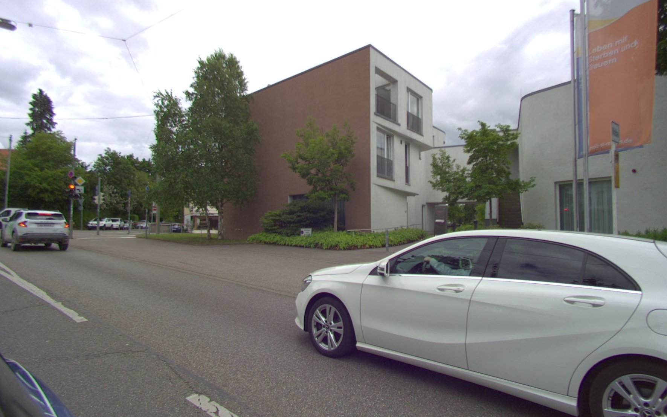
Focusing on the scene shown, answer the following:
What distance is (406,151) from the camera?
2363 centimetres

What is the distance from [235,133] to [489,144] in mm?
13336

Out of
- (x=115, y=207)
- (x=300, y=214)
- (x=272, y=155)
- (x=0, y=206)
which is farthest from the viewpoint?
(x=115, y=207)

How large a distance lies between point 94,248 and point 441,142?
29461mm

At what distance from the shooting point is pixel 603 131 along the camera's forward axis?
8.02m

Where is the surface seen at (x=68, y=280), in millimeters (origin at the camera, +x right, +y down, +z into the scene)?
(-5931, 1567, 8505)

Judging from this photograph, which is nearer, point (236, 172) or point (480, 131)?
point (480, 131)

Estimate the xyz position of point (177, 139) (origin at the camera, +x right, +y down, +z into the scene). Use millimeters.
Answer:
(-8045, -3457, 19450)

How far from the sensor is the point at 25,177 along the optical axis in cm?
4323

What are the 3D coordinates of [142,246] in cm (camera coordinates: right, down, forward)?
(-964, 187, 1908)

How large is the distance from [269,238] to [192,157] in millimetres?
5697

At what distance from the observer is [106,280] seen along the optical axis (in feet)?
28.9

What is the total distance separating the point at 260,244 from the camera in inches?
792

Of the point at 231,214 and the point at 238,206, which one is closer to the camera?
the point at 238,206

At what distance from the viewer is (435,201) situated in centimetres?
3241

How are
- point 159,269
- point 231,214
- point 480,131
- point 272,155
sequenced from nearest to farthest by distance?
1. point 159,269
2. point 480,131
3. point 272,155
4. point 231,214

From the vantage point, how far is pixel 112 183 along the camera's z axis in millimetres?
58013

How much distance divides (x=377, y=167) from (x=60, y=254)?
14666mm

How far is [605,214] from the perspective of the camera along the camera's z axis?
605 inches

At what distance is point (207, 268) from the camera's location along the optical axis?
1161 cm

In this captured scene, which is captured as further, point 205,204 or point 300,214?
point 205,204

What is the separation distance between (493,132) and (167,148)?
15.8 meters

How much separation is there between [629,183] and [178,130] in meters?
21.4
